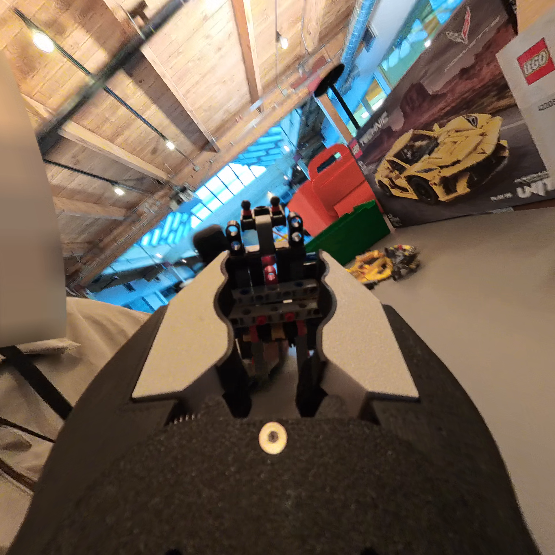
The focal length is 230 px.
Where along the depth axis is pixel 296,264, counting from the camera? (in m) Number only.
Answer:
0.133
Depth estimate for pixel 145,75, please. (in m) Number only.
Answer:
2.881
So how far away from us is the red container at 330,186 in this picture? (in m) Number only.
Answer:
0.831
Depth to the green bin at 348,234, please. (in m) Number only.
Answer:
0.647
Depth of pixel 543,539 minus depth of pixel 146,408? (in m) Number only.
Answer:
0.046
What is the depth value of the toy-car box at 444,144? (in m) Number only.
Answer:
0.381
